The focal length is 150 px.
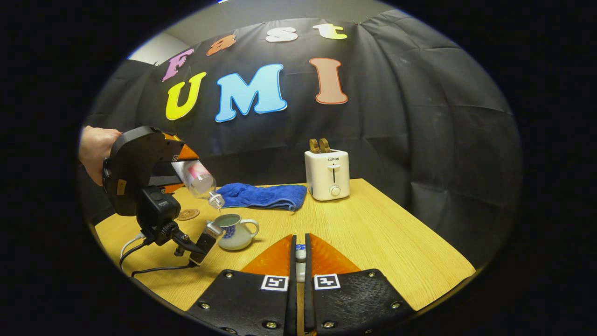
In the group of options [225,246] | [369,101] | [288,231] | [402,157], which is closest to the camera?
[225,246]

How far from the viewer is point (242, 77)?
1.830 ft

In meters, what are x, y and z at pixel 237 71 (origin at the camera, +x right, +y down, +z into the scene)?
(-0.326, -0.592, 0.549)

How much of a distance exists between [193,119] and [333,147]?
0.753 m

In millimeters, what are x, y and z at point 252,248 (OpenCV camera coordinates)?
(-94, 170, 247)

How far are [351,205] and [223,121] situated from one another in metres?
0.679

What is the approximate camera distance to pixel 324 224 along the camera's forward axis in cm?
32.0

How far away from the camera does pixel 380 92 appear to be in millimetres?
530

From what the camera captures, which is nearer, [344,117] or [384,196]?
[384,196]

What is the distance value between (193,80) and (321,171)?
36.43 inches

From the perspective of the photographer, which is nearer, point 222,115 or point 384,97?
point 384,97

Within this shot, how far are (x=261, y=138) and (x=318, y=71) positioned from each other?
465 millimetres

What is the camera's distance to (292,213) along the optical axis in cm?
40.2

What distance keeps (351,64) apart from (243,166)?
32.13 inches

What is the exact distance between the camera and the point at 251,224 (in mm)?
341

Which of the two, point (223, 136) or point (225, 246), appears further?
point (223, 136)

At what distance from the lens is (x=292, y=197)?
1.448 feet

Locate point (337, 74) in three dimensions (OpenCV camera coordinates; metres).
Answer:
(0.182, -0.538, 0.557)

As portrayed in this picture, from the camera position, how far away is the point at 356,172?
0.666 meters

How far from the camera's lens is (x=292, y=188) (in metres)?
0.523

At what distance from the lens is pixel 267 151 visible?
645 mm

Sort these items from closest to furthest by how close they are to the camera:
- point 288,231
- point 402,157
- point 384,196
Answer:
point 288,231
point 384,196
point 402,157

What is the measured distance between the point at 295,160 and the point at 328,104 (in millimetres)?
331
